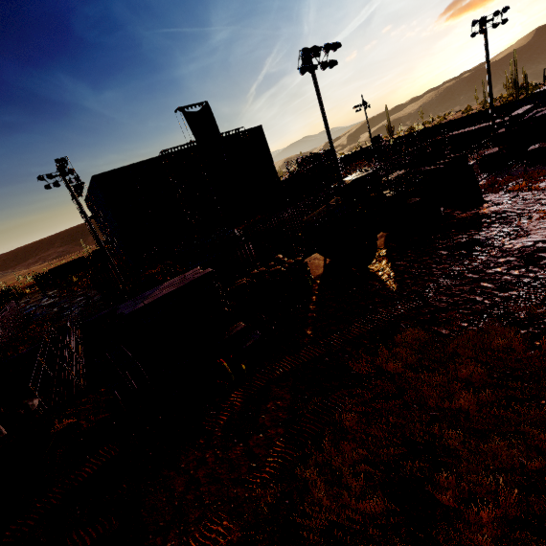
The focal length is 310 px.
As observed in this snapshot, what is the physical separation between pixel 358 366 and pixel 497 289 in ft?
18.5

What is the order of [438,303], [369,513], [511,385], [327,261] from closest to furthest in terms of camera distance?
[369,513], [511,385], [438,303], [327,261]

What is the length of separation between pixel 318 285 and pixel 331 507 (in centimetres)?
1050

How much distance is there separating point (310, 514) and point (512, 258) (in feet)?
38.1

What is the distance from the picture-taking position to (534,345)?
782cm

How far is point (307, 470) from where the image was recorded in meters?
6.57

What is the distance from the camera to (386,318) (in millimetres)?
11070

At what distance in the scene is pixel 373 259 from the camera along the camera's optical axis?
15.5 m

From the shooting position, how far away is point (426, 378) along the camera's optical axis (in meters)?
7.91

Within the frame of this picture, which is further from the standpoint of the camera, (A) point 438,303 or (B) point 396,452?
(A) point 438,303

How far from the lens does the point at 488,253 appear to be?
42.2 ft

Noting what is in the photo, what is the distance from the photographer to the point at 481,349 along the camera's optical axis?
8.23m

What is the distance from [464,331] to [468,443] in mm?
3531

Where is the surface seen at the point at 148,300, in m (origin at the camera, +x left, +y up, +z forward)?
(5.10, -1.14, 12.51)

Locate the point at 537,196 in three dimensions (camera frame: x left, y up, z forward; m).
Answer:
(-13.89, 3.98, 16.37)

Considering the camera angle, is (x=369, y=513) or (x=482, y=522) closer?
(x=482, y=522)

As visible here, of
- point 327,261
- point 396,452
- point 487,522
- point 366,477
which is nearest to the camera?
point 487,522

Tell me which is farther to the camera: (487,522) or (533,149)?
(533,149)

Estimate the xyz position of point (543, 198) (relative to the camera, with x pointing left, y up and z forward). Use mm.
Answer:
(-14026, 3830, 16177)

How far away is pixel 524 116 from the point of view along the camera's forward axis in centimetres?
2431

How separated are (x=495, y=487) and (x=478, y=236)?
1235 cm

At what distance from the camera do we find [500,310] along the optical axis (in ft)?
31.0

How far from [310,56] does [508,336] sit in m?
17.3
